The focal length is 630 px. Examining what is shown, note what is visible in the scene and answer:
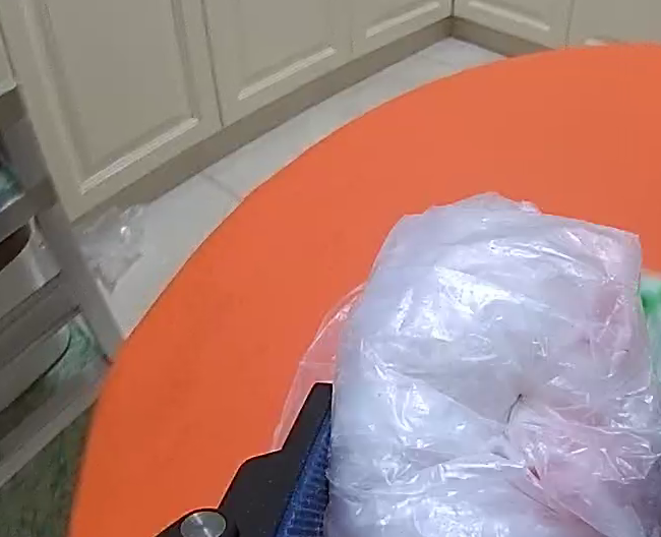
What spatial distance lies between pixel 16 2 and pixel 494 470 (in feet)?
4.127

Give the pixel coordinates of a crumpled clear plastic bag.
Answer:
(495,449)

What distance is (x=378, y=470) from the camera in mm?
100

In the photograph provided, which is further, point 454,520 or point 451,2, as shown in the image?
point 451,2

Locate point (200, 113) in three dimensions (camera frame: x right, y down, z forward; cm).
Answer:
(-31.9, -35.8, 149.7)

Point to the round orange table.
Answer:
(250, 305)

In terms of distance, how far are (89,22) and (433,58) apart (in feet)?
3.509

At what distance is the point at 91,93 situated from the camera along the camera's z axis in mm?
1266

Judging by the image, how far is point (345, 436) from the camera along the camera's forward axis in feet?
0.344

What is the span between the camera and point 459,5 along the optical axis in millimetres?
1928

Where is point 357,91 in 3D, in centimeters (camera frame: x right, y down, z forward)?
(6.4, -49.2, 177.2)

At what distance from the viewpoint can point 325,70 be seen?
1.693 metres

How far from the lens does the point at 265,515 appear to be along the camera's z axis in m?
0.087

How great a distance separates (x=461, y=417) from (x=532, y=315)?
0.072 feet

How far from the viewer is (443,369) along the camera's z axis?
10.6cm

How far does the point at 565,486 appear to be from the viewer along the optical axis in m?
0.090

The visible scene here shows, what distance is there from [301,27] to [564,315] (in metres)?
1.590

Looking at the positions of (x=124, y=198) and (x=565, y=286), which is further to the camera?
(x=124, y=198)
